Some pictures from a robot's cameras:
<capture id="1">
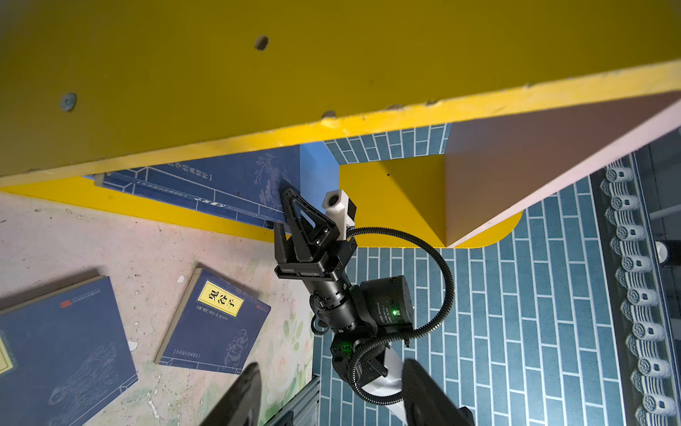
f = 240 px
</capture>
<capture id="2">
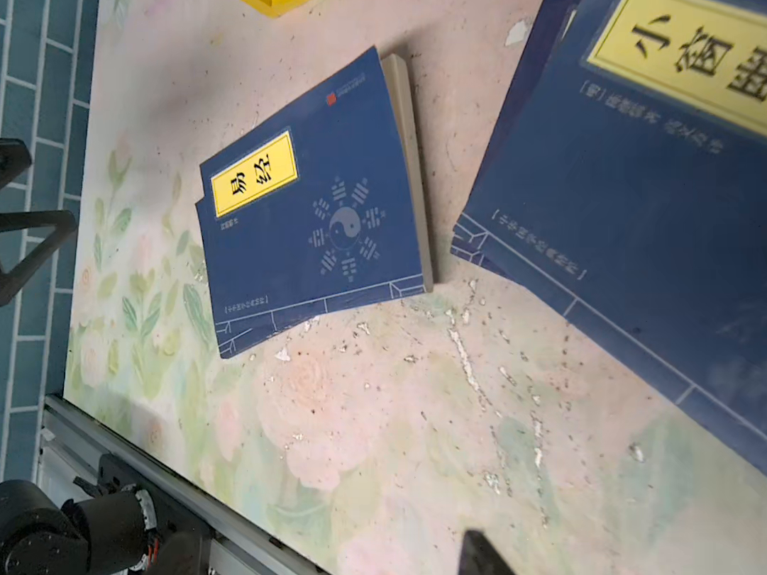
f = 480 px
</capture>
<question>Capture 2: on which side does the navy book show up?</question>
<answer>Right</answer>
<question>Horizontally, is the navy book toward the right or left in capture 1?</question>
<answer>Left</answer>
